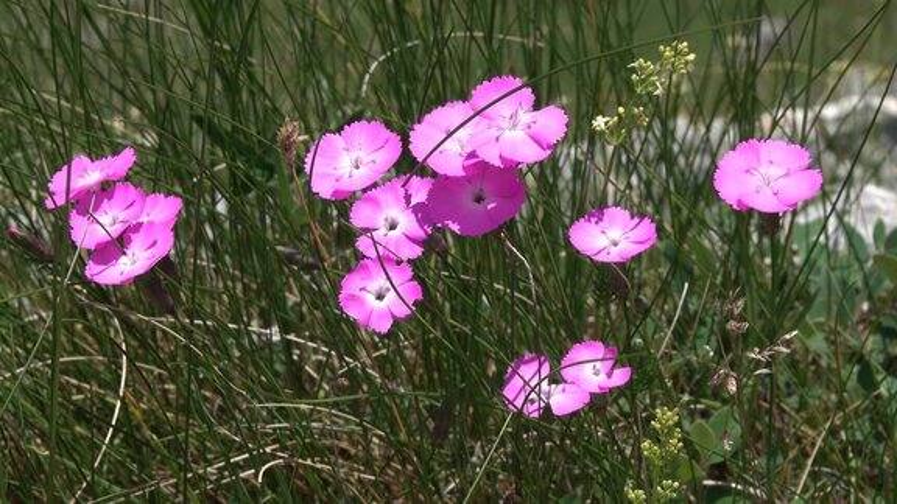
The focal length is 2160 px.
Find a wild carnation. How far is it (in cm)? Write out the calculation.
Pixel: (766, 176)
Endpoints: (714, 178), (821, 176)
Apparent size = sqrt((821 - 714)^2 + (178 - 176)^2) = 107 px
Real size ≈ 2.4 cm
Distance = focal length * real size / apparent size = 2160 * 2.4 / 107 = 48.4 cm
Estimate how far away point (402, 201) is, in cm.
48.4
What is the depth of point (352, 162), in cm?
48.8
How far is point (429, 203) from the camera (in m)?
0.47
